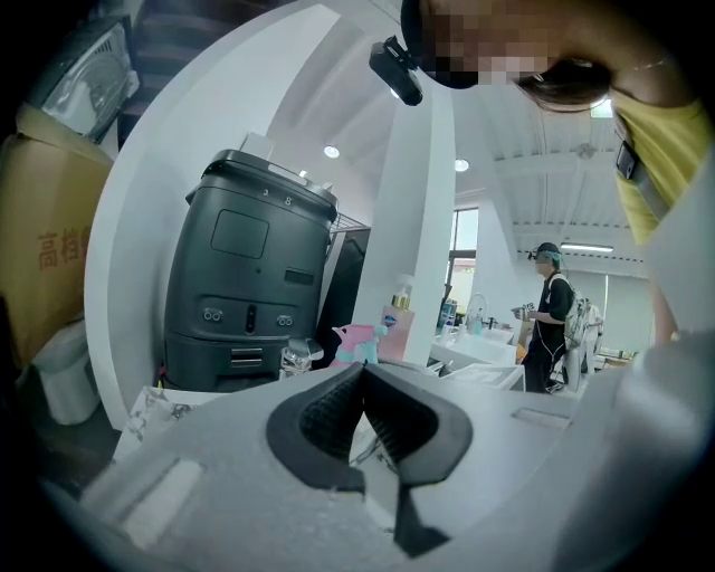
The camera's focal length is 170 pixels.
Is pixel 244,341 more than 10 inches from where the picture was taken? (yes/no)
Yes
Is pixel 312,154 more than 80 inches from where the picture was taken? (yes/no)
Yes
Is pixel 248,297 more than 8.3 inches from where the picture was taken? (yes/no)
Yes
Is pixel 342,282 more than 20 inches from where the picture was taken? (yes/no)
Yes
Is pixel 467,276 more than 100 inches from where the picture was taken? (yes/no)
Yes
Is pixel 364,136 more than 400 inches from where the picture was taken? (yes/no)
No
